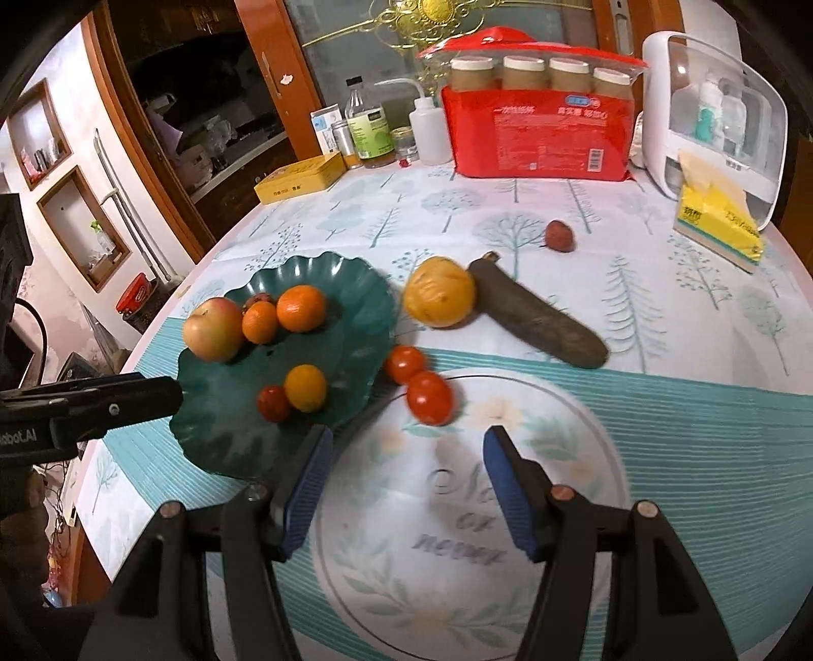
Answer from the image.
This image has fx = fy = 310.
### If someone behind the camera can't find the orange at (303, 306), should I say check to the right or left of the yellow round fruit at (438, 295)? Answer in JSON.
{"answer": "left"}

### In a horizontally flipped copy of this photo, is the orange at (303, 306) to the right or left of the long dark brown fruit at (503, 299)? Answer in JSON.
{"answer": "right"}

